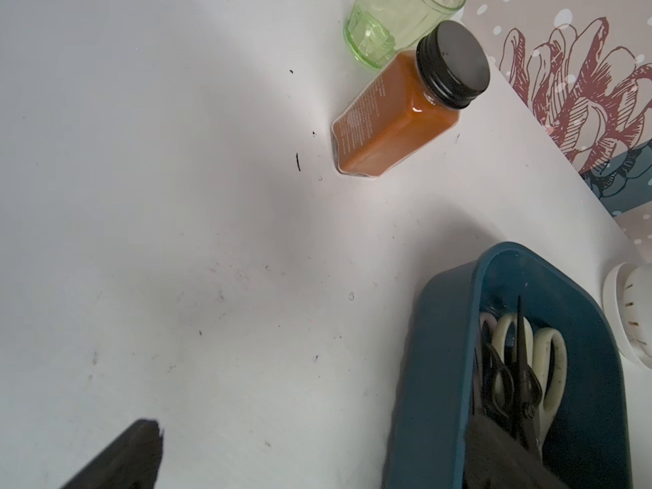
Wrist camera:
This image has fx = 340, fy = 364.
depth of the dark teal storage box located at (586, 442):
25.0 cm
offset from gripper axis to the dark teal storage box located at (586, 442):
right 20.4 cm; down 15.0 cm
